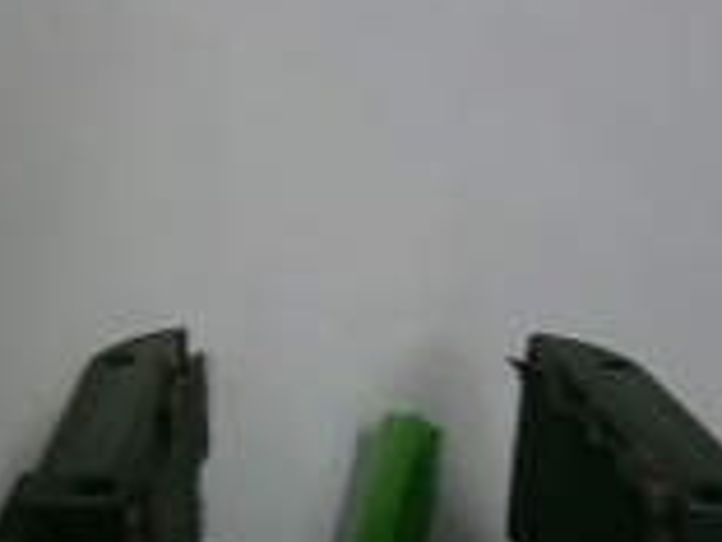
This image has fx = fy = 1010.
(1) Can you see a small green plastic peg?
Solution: Yes.
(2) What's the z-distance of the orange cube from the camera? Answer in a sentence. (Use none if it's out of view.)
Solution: none
